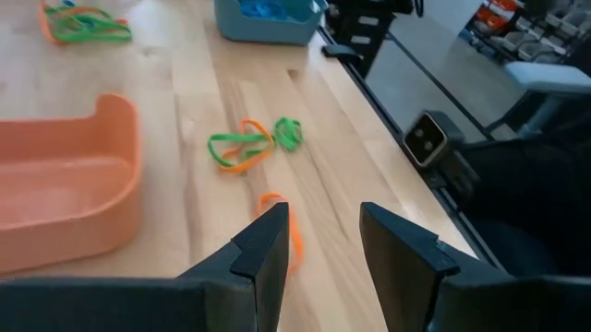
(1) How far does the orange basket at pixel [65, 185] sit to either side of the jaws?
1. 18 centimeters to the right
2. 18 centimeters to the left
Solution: 2
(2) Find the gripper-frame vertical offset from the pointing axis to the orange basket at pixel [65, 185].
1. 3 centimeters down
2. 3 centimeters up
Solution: 1
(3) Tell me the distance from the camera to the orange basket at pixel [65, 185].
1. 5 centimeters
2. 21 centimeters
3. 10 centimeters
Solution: 2
